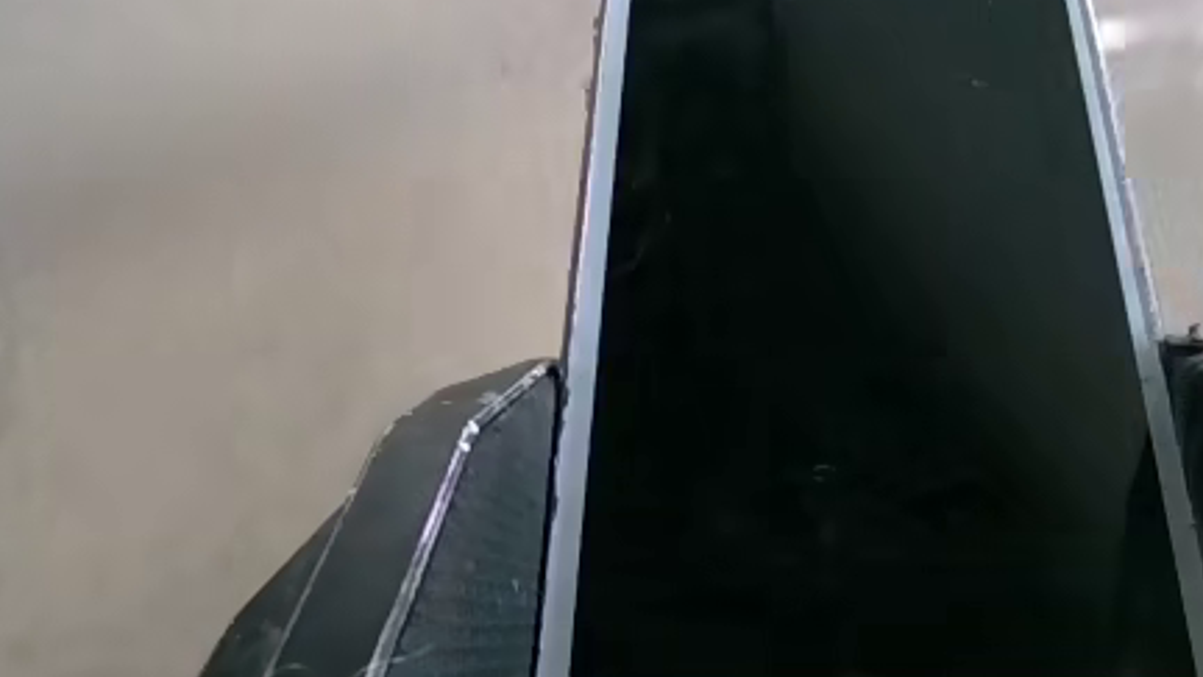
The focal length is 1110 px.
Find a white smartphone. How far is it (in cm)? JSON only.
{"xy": [884, 653], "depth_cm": 8.8}
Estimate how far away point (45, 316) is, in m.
0.163
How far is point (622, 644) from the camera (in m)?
0.087
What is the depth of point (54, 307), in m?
0.164
